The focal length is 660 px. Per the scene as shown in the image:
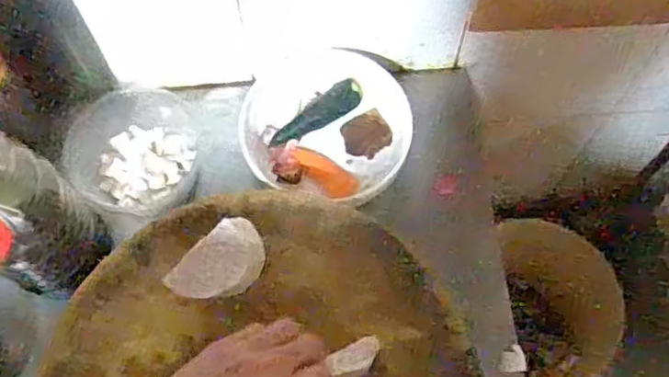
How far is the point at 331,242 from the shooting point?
24.88 inches

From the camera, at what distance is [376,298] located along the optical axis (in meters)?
0.610

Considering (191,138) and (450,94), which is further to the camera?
(450,94)

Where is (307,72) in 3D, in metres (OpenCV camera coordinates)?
(-0.033, -0.141, 0.799)

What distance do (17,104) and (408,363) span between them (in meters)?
0.471

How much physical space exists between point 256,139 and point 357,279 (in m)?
0.221

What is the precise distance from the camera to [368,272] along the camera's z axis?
2.027 ft

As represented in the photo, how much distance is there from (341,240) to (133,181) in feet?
0.855

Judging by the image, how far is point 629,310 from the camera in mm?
1151

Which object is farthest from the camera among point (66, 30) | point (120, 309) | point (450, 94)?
point (450, 94)

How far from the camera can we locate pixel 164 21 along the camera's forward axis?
782 mm

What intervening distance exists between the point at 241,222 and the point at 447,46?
0.369 meters

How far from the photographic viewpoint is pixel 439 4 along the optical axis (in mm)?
795

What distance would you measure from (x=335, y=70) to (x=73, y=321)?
1.337ft

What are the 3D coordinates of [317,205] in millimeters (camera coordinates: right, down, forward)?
(-17, 17, 641)

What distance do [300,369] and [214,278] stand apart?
139 mm

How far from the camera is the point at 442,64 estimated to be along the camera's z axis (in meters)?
0.832

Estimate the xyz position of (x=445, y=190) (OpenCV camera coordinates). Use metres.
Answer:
(0.154, 0.003, 0.919)

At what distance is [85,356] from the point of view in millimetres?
600

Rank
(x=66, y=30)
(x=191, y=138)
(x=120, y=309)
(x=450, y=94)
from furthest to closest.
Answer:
(x=450, y=94) → (x=191, y=138) → (x=66, y=30) → (x=120, y=309)

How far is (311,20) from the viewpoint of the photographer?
79.6 cm

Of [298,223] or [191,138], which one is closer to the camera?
[298,223]

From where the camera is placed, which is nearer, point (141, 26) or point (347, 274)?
point (347, 274)
